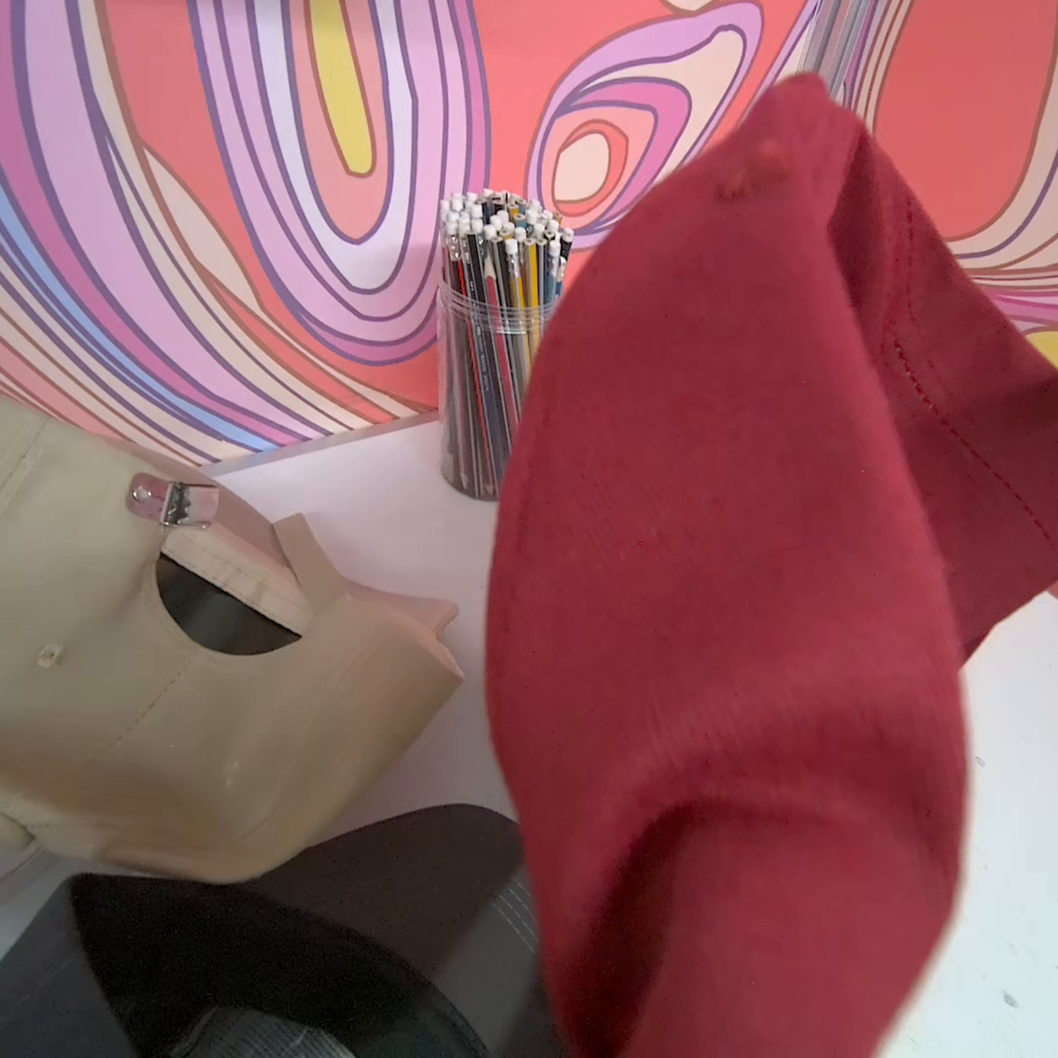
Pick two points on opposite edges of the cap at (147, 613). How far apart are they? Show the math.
Real span ≈ 14.9 cm
Edge pixels: (45, 846), (207, 479)
Span in pixels = sqrt((207 - 45)^2 + (846 - 479)^2) = 401 px
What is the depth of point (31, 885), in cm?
21.7
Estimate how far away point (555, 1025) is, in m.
0.06
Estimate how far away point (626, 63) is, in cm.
49.3
